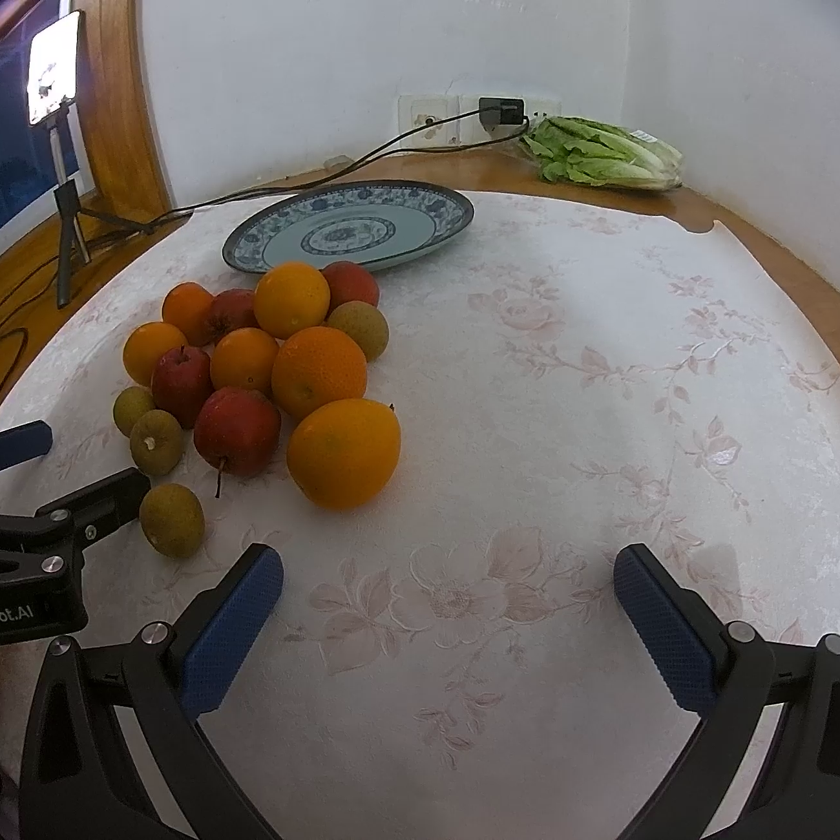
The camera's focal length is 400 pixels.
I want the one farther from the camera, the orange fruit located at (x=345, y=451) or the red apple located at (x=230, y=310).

the red apple

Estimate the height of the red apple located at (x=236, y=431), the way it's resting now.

approx. 3 cm

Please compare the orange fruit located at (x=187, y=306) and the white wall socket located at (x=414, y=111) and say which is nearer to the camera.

the orange fruit

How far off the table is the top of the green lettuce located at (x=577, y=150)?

approx. 6 cm

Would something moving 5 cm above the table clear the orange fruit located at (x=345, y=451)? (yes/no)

yes

